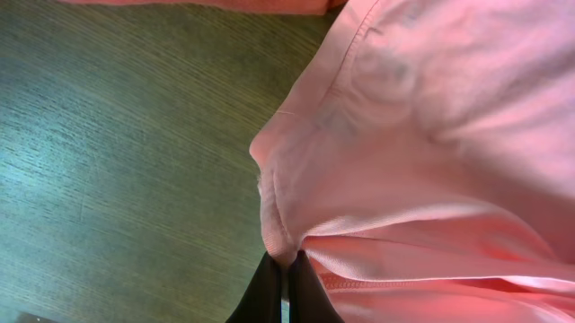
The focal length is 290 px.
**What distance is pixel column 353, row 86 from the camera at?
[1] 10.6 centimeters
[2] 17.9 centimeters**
[2] 17.9 centimeters

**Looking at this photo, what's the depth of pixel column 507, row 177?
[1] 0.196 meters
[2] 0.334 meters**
[1] 0.196 meters

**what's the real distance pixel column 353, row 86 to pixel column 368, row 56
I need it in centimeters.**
2.0 centimeters

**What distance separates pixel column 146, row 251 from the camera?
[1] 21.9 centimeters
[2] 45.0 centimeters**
[1] 21.9 centimeters

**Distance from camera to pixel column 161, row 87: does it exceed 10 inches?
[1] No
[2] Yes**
[1] No

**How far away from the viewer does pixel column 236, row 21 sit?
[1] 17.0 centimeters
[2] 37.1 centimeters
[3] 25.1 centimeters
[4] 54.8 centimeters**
[1] 17.0 centimeters

